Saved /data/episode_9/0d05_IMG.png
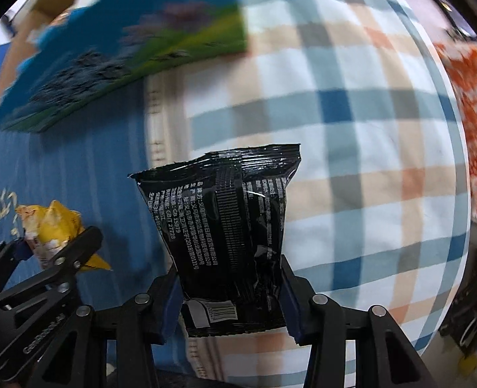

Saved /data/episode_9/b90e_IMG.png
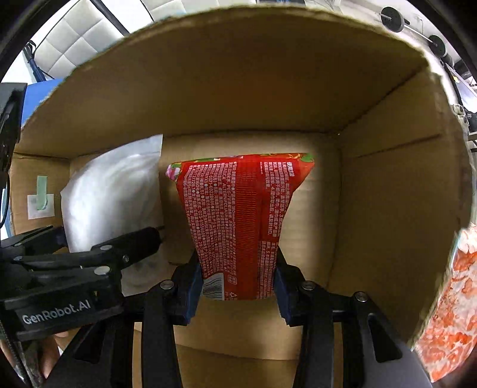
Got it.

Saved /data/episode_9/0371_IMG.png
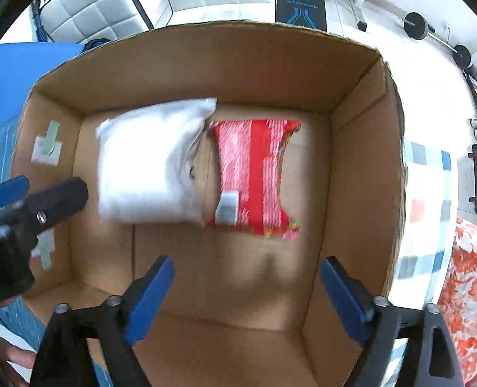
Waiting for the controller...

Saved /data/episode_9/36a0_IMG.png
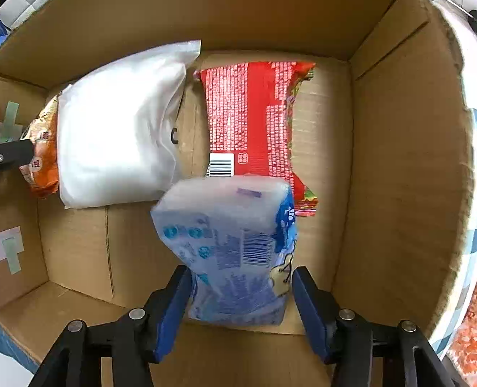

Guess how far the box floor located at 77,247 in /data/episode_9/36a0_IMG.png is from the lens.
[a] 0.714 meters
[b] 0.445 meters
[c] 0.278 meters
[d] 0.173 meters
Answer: d
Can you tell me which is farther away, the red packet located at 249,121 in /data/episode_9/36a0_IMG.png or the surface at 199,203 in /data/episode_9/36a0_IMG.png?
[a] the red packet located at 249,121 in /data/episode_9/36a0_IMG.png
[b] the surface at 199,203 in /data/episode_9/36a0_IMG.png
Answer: a
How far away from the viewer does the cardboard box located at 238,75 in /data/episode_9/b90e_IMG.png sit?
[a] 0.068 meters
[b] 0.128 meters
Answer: a
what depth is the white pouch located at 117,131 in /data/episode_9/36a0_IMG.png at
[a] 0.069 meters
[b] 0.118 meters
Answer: b
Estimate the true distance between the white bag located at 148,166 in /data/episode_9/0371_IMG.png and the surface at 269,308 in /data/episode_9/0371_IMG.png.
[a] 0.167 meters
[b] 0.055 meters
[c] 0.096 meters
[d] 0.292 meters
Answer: a
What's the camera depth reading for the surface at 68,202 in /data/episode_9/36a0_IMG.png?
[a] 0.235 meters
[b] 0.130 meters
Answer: b
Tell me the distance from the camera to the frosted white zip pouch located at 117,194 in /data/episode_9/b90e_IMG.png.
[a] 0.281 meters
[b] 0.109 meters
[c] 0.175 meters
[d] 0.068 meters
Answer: b
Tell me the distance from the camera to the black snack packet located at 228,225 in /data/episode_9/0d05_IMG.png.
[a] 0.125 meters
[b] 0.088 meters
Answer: b
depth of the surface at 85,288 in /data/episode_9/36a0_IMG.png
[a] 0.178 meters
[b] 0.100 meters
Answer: a
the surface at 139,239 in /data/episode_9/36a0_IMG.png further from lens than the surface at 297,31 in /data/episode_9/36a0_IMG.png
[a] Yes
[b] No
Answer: a
